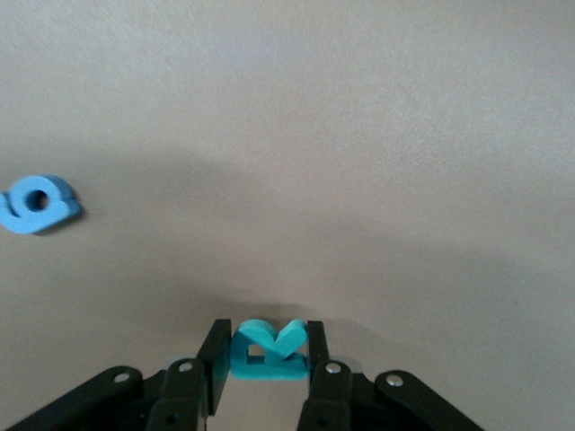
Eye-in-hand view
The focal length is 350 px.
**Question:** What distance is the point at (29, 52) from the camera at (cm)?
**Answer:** 15.4 cm

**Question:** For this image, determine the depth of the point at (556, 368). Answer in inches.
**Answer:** 7.4 in

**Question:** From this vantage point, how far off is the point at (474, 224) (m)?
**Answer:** 0.172 m

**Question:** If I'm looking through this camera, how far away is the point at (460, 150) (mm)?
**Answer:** 165 mm

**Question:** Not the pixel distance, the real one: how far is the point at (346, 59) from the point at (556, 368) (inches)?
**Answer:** 7.8 in

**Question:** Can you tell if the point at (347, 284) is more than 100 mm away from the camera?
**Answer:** yes

